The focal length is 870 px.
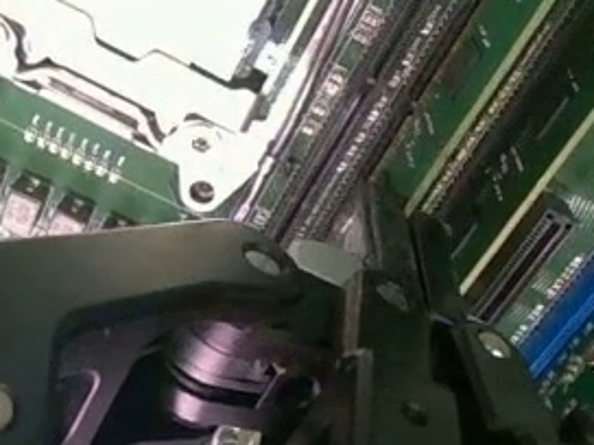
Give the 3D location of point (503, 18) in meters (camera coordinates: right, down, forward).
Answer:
(0.038, -0.037, 0.160)

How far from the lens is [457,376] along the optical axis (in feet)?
0.401

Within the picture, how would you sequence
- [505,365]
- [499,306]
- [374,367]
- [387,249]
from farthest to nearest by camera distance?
[499,306]
[387,249]
[505,365]
[374,367]

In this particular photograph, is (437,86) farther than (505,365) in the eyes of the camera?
Yes

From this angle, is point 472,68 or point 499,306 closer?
point 472,68

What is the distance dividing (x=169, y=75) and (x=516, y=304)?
93mm

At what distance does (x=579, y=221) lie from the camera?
0.189 m

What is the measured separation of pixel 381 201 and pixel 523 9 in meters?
0.043

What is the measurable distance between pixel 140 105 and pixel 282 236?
4.2 cm

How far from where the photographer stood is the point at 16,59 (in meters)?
0.176

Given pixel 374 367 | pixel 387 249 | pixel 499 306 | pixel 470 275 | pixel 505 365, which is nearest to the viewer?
pixel 374 367

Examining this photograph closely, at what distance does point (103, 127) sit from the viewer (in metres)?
0.186

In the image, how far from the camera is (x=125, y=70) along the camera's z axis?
174mm

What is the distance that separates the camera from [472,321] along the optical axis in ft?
0.460

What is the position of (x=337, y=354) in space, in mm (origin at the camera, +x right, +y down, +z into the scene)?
(5, 17, 113)

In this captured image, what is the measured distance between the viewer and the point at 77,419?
0.098 metres

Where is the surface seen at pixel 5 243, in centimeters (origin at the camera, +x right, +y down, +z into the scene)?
(-3.2, 0.2, 9.6)

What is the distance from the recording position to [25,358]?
0.264 ft

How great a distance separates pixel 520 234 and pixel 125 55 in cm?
9.0

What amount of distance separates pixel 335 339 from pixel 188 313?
24 mm

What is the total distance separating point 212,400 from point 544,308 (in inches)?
4.34

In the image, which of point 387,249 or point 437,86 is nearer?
point 387,249

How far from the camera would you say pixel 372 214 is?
0.161 metres
